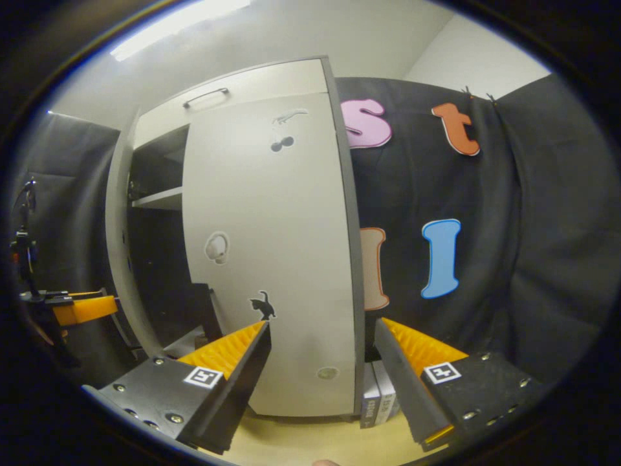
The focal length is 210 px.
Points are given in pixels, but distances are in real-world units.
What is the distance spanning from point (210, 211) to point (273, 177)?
11.6cm

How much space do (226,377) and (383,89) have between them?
2.939 feet

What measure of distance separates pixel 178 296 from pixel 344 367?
0.499 meters

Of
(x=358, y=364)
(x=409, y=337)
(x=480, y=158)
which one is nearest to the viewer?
(x=409, y=337)

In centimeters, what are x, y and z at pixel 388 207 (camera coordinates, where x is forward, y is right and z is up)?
(58.1, 23.0, 8.7)

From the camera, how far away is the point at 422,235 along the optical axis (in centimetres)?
57.7

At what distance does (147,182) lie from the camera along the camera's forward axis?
402mm

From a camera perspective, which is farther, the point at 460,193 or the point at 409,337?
the point at 460,193

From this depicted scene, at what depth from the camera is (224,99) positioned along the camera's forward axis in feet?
0.984

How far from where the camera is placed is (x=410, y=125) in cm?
54.4

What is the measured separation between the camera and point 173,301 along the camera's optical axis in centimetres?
46.9

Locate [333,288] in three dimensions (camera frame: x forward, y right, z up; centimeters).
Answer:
(28.0, 3.2, -8.9)

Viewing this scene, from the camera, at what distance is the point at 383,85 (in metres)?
0.563

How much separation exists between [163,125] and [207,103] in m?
0.124

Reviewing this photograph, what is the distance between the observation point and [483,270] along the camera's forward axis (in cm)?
54.5

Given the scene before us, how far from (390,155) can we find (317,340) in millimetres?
587

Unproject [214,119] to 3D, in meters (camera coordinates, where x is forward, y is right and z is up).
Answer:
(0.300, -0.180, 0.238)

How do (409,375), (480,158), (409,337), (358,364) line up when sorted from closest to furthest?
(409,375) → (409,337) → (358,364) → (480,158)

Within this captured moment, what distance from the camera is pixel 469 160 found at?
511mm

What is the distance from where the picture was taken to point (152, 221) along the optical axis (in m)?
0.436

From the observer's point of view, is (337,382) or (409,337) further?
(337,382)

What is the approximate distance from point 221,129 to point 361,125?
0.457 metres
